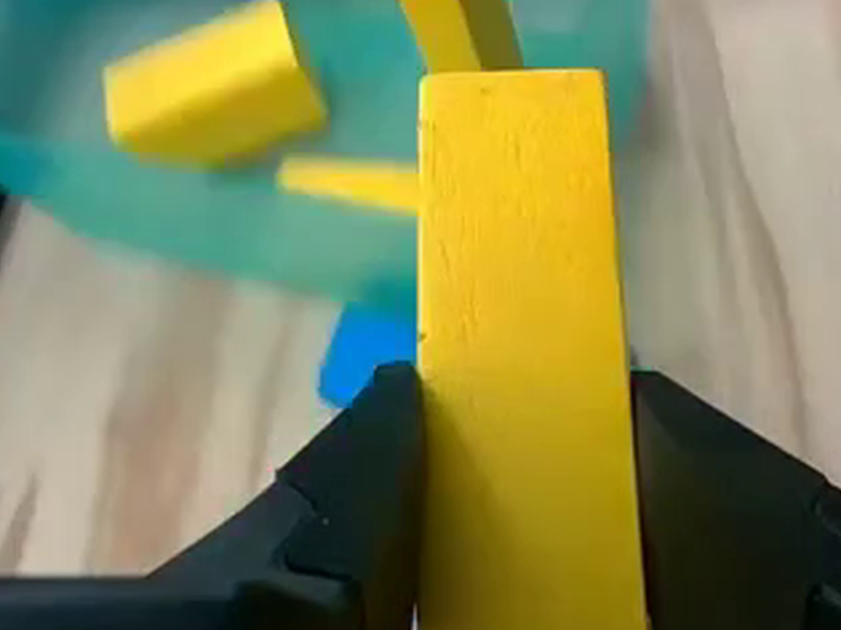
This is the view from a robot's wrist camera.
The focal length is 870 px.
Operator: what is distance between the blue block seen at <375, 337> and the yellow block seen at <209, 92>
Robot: around 96 millimetres
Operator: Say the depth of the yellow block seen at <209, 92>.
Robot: around 258 millimetres
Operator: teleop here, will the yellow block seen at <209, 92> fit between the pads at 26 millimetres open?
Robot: nope
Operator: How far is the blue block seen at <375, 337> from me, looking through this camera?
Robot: around 217 millimetres
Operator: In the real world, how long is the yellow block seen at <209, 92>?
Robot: around 62 millimetres
